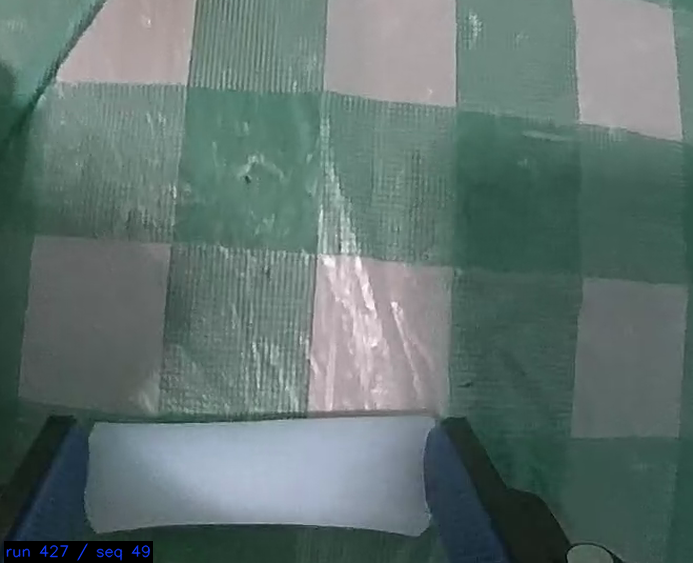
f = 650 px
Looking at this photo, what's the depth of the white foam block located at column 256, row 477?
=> I'd estimate 5 inches.
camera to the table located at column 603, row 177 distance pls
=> It's roughly 5 inches from the lens.
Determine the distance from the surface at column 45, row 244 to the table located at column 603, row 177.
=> ~5 inches
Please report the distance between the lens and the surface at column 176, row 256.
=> Roughly 5 inches.
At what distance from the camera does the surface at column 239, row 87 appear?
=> Looks like 5 inches.
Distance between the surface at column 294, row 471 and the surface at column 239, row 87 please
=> Straight line: 3 inches.
